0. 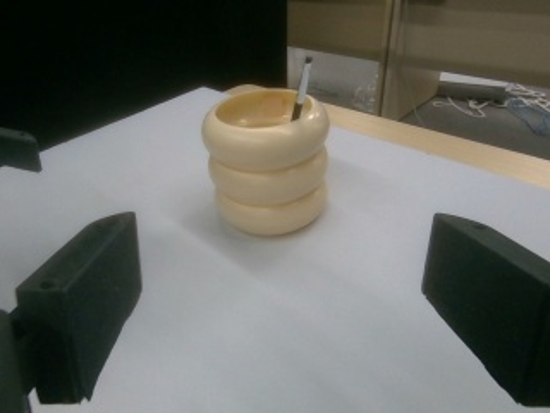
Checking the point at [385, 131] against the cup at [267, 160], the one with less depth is the cup at [267, 160].
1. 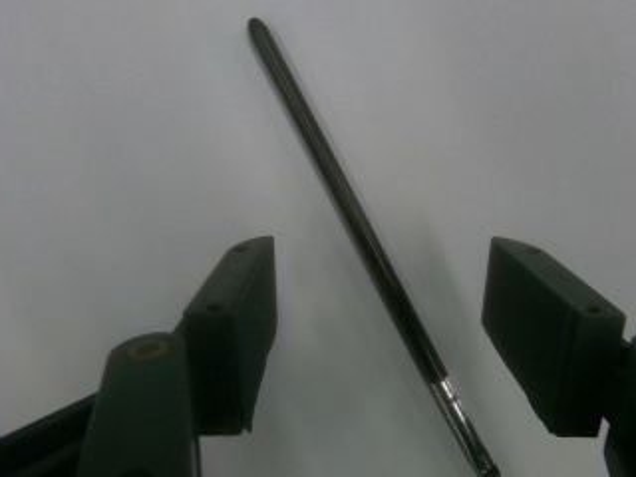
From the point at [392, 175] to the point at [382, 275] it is 3 cm.
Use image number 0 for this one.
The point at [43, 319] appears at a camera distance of 6 cm.
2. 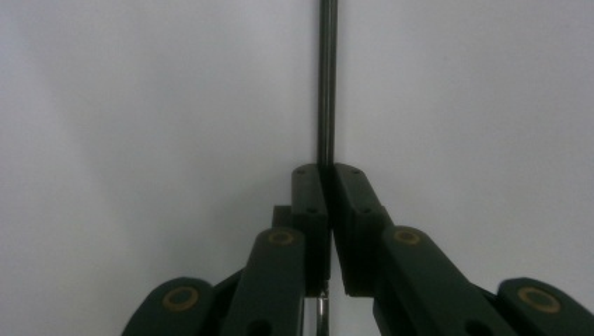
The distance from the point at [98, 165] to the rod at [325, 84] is 9 cm.
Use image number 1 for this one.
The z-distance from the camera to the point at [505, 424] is 13 cm.
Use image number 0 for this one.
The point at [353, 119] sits 55 cm from the camera.
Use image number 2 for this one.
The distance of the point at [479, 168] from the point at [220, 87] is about 10 cm.
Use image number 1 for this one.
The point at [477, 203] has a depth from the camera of 13 cm.
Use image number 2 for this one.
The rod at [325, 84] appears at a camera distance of 11 cm.
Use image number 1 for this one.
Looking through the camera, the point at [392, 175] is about 13 cm away.
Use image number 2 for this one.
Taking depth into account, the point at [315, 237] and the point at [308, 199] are 1 cm apart.
